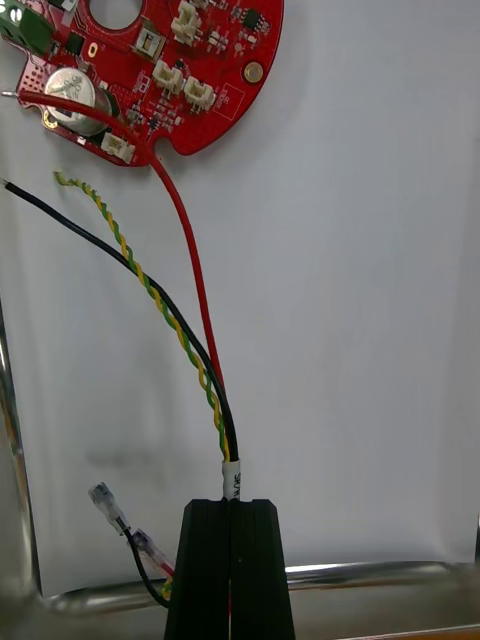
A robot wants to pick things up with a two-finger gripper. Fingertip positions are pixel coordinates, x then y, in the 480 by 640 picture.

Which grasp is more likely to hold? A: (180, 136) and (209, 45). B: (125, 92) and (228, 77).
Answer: A

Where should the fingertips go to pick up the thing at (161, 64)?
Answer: [[167, 133], [204, 43]]

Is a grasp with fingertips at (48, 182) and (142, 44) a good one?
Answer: Yes

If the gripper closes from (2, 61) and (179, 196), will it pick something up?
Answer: Yes

